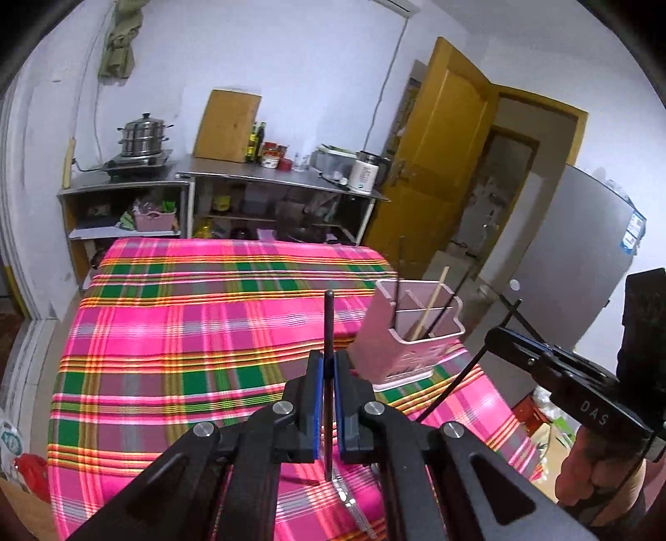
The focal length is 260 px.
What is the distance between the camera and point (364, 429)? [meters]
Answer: Point (364, 429) lies at roughly 0.074 m from the camera.
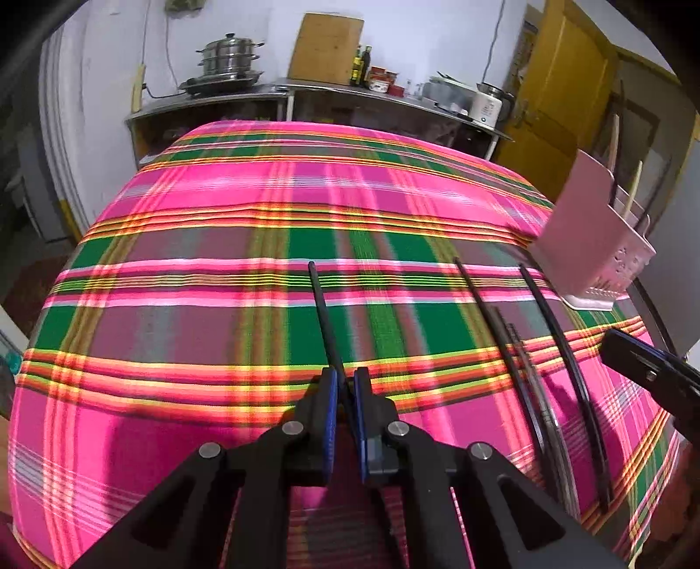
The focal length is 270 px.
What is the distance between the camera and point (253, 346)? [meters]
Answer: Point (253, 346) lies at roughly 0.133 m from the camera.
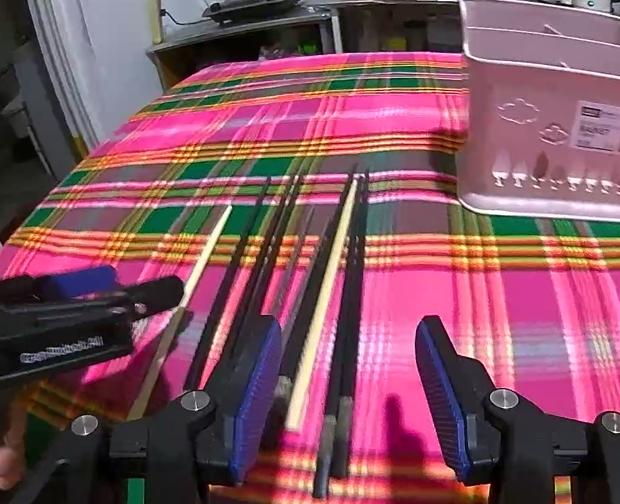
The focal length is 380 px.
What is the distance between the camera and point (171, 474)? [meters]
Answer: Point (171, 474) lies at roughly 0.060 m from the camera.
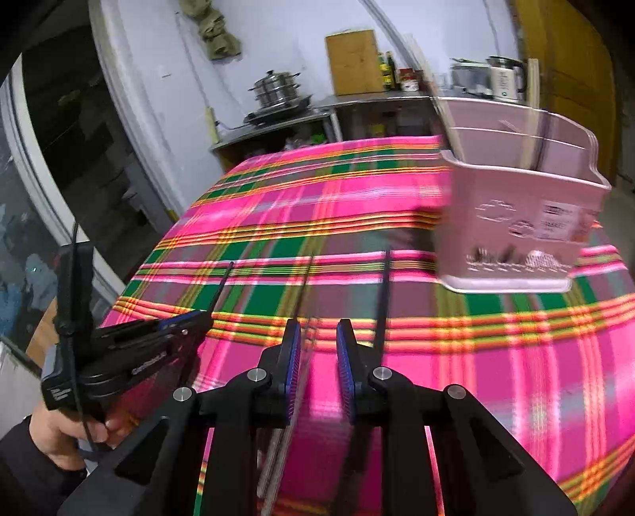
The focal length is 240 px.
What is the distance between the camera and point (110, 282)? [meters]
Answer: Point (110, 282) lies at roughly 0.798 m from the camera.
